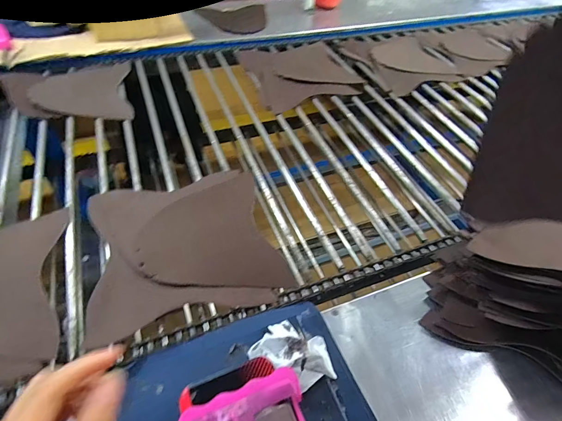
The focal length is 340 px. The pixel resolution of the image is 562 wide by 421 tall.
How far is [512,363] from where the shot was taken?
0.45 meters

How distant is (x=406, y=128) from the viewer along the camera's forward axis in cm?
82.2

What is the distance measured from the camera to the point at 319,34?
115.7 cm

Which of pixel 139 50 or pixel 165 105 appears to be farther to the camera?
pixel 139 50

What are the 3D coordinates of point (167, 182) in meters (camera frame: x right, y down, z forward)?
(-0.220, -0.054, 0.657)

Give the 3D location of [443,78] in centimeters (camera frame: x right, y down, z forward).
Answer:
(48.6, -39.6, 101.2)

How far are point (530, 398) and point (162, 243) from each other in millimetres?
565

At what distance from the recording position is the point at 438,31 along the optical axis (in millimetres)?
1244

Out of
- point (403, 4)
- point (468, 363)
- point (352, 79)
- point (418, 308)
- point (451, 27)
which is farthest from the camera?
point (403, 4)

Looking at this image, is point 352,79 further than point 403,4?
No

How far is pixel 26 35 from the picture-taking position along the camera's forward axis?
3.118 ft

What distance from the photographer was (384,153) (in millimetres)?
746

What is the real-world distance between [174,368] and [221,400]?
0.537 feet

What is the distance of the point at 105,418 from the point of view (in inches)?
7.93

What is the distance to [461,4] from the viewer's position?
157.1 centimetres

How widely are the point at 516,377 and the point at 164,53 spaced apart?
1.06 m

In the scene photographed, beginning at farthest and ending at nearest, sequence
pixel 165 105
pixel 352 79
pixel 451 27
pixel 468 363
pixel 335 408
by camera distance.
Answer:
pixel 451 27, pixel 352 79, pixel 165 105, pixel 468 363, pixel 335 408

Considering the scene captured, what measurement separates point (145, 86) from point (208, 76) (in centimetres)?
16.6

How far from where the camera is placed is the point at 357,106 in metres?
0.88

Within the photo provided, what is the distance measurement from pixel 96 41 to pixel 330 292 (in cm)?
94.8

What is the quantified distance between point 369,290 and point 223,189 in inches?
19.02

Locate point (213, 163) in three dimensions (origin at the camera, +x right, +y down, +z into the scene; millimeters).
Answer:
(-139, -98, 697)

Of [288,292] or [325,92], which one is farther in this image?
[325,92]
